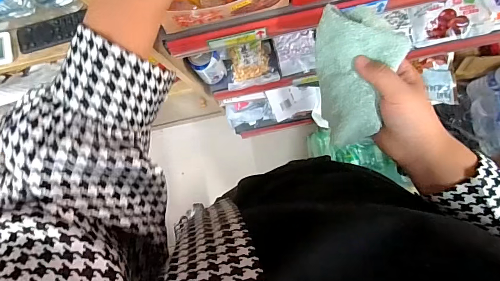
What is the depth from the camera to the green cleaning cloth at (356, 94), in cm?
37.7
